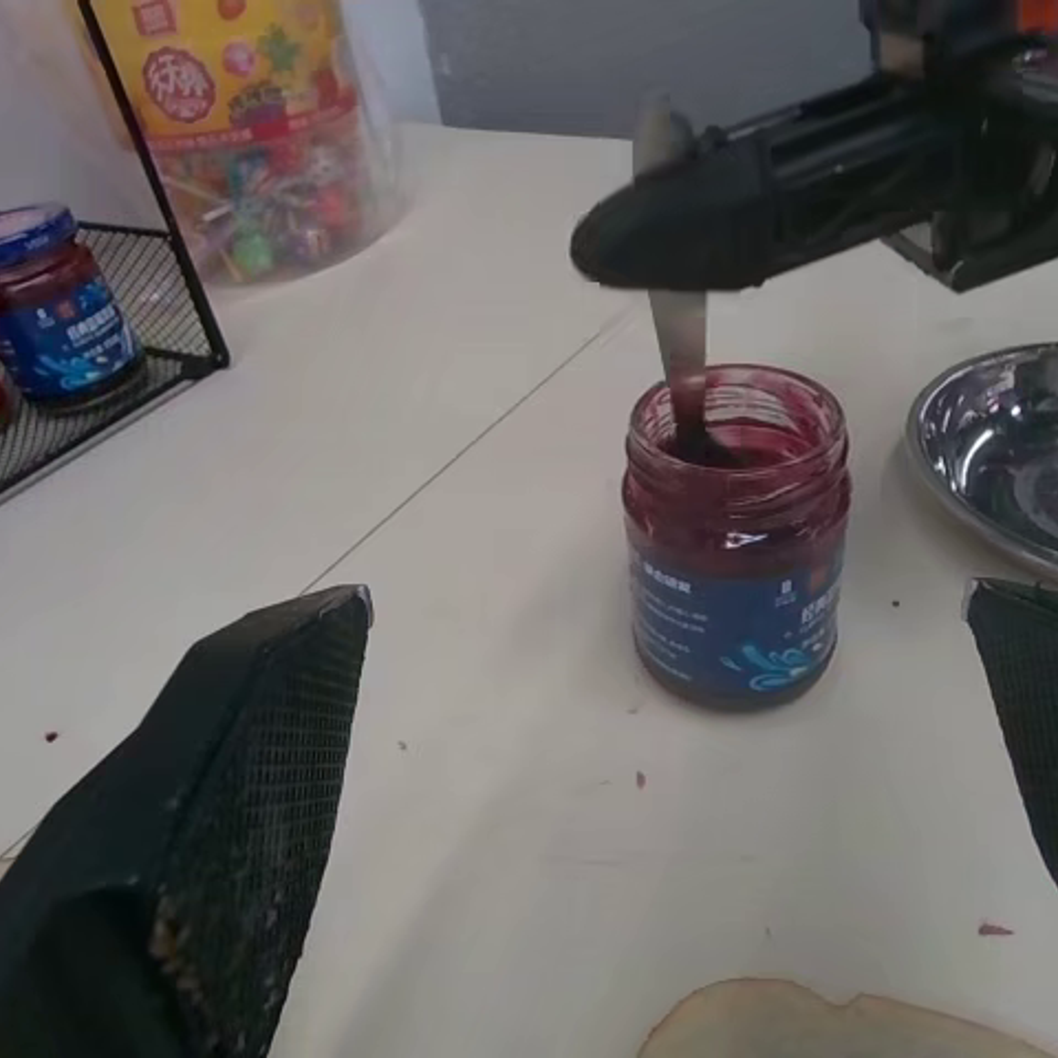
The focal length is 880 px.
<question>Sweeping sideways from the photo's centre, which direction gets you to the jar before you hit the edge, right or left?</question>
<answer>Right.</answer>
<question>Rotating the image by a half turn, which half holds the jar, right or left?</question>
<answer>Left.</answer>
